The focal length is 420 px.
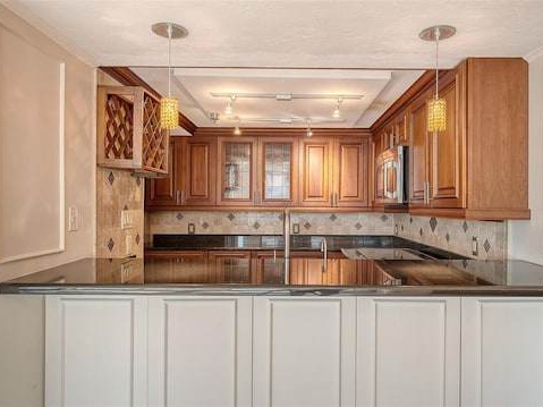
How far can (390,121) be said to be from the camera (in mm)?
3477

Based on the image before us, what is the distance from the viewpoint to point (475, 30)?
180 cm

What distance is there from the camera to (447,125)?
2.35 metres

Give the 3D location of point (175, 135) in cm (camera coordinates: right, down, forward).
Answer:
(-99, -70, 442)

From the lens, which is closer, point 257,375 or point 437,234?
point 257,375

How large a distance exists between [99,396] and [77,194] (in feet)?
3.28

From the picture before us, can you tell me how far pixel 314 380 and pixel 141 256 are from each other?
1.83 m

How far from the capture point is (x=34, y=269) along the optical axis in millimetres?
1895

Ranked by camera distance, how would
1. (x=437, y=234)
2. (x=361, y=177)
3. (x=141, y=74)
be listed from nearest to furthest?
(x=141, y=74) < (x=437, y=234) < (x=361, y=177)

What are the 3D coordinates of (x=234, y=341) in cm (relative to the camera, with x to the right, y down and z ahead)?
(-15, 58, 177)

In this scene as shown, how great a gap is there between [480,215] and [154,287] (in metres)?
1.61

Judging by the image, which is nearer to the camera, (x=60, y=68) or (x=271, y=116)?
(x=60, y=68)

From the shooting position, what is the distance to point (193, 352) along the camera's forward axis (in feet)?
5.84

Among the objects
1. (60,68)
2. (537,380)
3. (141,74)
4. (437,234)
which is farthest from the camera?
(437,234)

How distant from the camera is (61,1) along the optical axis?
5.46ft

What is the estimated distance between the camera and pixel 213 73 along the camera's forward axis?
254 cm

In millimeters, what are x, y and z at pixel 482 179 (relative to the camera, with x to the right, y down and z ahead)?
(1086, -122, 2113)

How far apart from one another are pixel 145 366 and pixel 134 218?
139cm

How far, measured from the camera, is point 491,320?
172cm

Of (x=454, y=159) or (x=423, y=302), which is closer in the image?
(x=423, y=302)

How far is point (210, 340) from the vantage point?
1.77 meters

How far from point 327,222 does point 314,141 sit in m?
0.96

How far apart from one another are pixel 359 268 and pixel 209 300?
2.48ft
